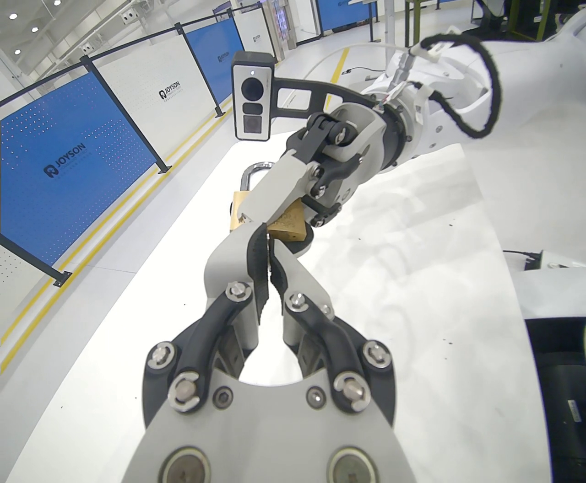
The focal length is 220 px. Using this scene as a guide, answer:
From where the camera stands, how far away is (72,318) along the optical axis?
1.33 m

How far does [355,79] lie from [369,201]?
9.904 ft

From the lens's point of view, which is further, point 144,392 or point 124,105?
point 124,105

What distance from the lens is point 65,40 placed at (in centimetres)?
311.0

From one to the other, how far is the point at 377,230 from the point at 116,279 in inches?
66.88

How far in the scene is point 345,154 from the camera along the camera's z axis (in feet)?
0.44

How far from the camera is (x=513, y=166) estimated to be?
1.09m

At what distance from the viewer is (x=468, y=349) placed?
20.7 cm

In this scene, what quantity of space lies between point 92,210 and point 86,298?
86.0 cm

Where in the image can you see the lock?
(289, 226)

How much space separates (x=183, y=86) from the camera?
2.57m

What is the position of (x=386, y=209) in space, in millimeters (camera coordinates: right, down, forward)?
(178, -57, 353)

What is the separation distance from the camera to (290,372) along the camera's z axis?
0.800 ft

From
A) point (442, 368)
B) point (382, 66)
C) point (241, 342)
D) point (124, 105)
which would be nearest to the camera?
point (241, 342)

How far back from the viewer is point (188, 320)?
1.090 ft

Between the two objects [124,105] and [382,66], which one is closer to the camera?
[124,105]

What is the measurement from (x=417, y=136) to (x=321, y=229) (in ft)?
0.66

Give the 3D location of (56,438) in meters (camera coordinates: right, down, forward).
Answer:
(-0.310, 0.274, 0.261)
